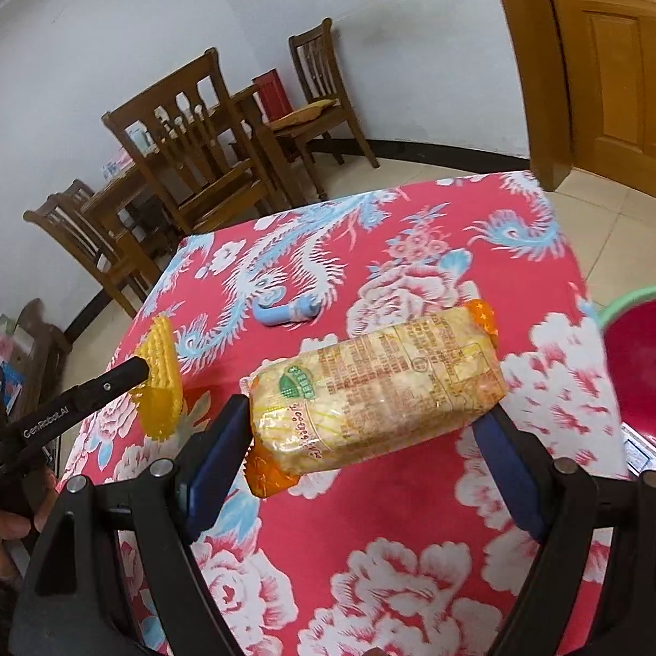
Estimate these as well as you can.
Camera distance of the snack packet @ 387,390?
about 0.103m
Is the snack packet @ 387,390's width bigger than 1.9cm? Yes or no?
yes
